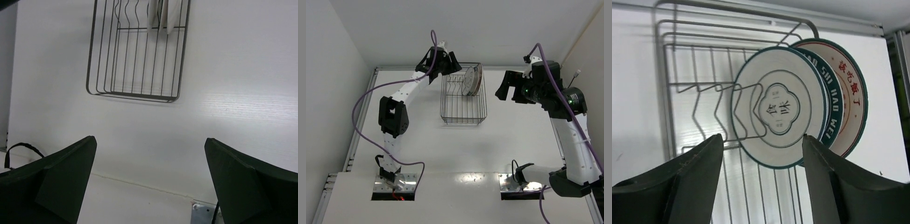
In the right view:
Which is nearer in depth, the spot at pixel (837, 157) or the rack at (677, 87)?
The spot at pixel (837, 157)
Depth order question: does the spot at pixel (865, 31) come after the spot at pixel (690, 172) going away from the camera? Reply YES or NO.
YES
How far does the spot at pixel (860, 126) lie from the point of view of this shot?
29.1 cm
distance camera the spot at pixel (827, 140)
31.0 cm
